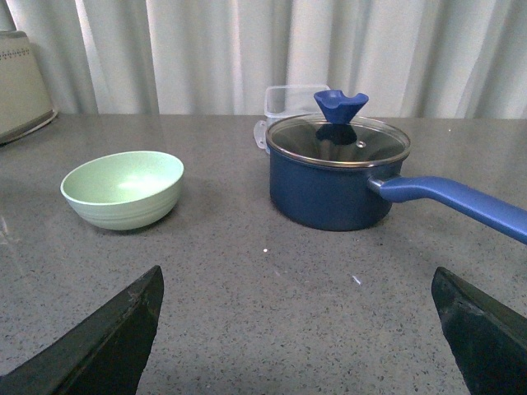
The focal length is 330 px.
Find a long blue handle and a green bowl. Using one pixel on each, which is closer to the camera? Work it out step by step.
Long blue handle: at (507, 218), depth ~ 23.5 cm
Green bowl: at (123, 191), depth ~ 43.4 cm
Compare the depths: 23.5 < 43.4
Closer: long blue handle
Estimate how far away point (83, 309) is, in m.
0.284
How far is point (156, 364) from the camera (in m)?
0.241
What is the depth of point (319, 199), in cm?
36.2
